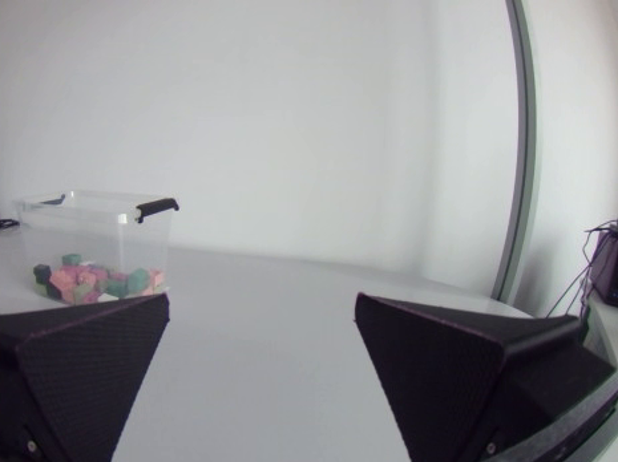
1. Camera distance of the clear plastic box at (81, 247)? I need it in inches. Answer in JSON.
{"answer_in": 15.0}
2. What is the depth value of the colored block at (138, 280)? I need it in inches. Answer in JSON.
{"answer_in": 17.1}
